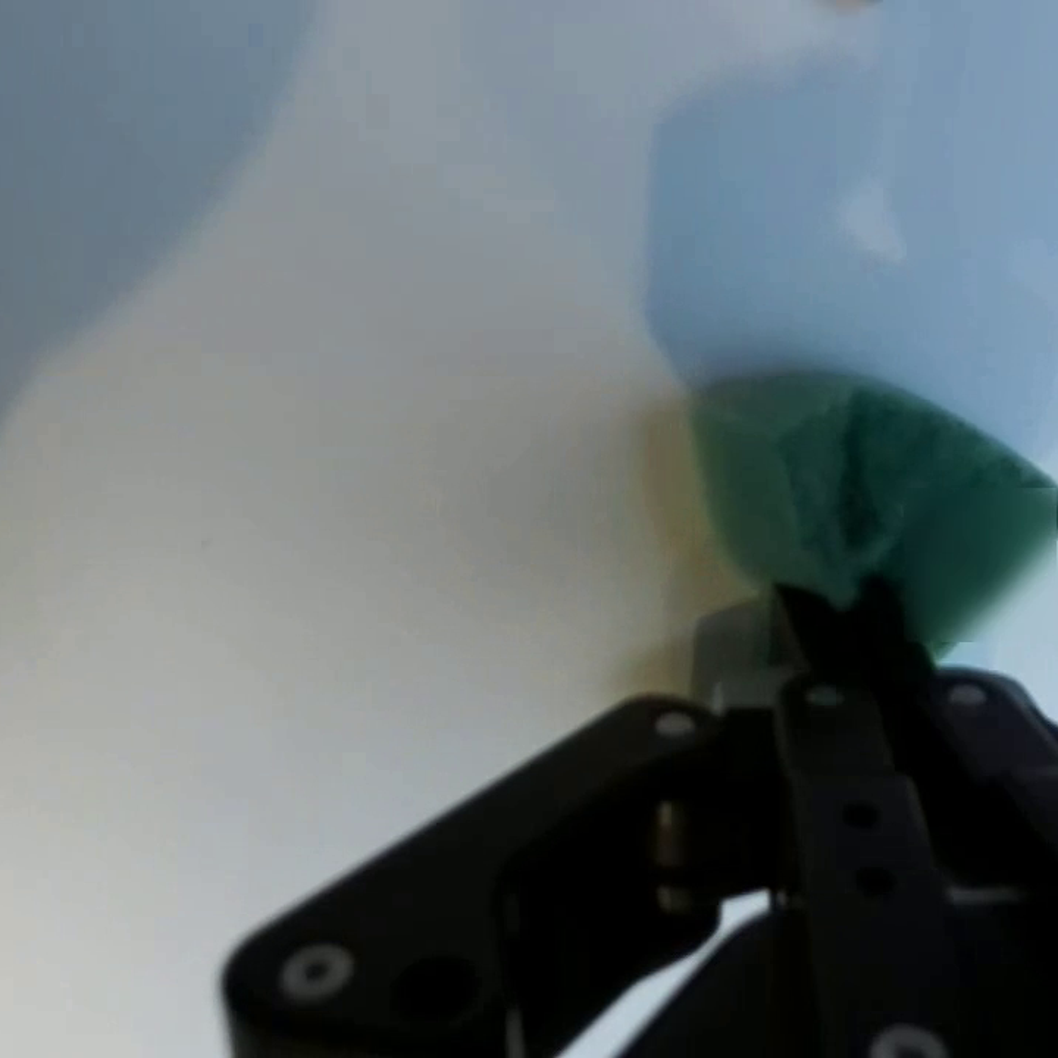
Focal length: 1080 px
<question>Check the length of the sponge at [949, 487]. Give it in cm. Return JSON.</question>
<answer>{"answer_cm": 5.6}</answer>
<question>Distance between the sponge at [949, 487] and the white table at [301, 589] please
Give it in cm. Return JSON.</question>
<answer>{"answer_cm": 9.8}</answer>
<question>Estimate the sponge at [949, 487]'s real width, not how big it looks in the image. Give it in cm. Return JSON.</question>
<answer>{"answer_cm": 3.2}</answer>
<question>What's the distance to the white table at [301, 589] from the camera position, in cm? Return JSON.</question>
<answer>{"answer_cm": 16.4}</answer>
